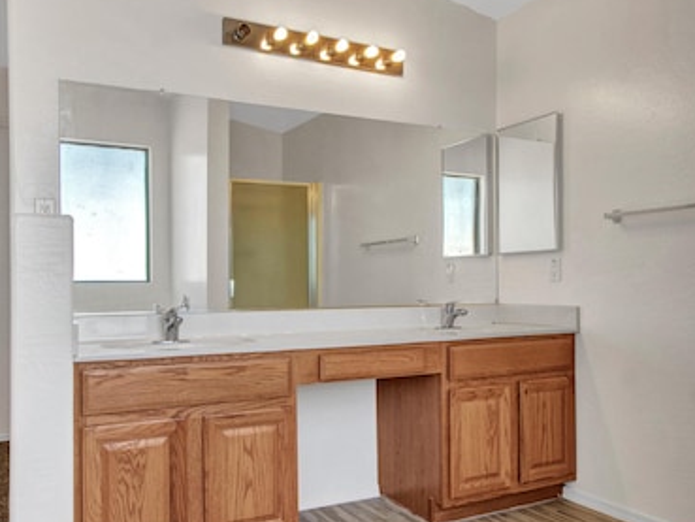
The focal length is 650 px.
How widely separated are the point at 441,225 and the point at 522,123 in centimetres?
67

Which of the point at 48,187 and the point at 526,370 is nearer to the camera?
the point at 48,187

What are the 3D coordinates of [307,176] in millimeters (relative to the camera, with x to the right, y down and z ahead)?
(-184, -391, 3002)

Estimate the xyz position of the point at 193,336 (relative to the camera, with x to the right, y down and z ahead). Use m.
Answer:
(-0.65, 0.32, 2.70)

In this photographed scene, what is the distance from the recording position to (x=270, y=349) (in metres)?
2.34

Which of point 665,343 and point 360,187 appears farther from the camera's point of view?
point 360,187

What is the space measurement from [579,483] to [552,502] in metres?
0.15

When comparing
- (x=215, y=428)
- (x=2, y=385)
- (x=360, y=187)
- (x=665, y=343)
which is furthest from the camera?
(x=2, y=385)

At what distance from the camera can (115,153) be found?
258 cm

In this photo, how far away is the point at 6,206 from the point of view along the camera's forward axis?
161 inches

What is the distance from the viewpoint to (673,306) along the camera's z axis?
8.54ft

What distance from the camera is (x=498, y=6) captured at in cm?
339

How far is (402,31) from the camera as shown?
3.25m

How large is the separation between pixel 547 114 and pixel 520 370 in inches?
49.8

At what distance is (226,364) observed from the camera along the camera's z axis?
2.25 metres

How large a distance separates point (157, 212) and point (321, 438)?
1249mm

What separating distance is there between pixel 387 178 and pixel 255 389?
1.34 metres

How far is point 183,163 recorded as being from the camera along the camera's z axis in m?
2.75

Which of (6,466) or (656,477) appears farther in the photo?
(6,466)

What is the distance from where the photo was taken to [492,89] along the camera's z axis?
3.51m

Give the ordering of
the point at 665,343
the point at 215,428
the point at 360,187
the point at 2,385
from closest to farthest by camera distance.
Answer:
the point at 215,428 < the point at 665,343 < the point at 360,187 < the point at 2,385

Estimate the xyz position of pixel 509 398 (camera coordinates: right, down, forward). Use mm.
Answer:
(716, 609, 2866)

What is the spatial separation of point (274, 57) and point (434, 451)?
73.4 inches
